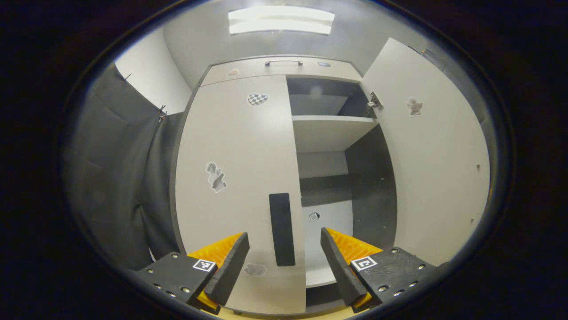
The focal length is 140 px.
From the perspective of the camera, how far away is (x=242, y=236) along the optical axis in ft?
0.418

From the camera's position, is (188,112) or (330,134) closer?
(188,112)

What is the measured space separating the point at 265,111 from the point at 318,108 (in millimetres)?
324

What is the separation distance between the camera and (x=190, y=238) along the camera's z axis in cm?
20.2

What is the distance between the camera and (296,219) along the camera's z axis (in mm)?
212

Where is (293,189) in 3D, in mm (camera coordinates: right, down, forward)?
(18, 50, 227)

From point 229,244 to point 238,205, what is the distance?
0.119 metres

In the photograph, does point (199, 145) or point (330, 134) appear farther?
point (330, 134)

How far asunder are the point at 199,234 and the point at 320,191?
1.448ft

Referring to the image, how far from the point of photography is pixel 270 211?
18.9 centimetres

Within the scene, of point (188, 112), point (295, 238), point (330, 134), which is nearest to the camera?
point (295, 238)

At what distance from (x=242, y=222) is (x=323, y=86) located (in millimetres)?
470

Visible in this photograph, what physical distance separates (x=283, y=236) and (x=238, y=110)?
288mm

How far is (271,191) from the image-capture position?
0.228 meters

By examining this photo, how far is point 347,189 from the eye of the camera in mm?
525

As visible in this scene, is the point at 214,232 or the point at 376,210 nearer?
the point at 214,232

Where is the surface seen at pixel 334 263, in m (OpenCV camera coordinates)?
(0.040, 0.089, 0.078)

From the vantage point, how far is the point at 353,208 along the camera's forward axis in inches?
19.56

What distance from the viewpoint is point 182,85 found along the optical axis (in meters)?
1.051

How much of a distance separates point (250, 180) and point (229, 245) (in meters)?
0.141

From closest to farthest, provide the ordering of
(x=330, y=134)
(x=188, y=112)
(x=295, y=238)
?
(x=295, y=238) → (x=188, y=112) → (x=330, y=134)

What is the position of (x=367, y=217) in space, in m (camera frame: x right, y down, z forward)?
(0.287, 0.212, 0.386)

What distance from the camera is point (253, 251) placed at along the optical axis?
198 mm
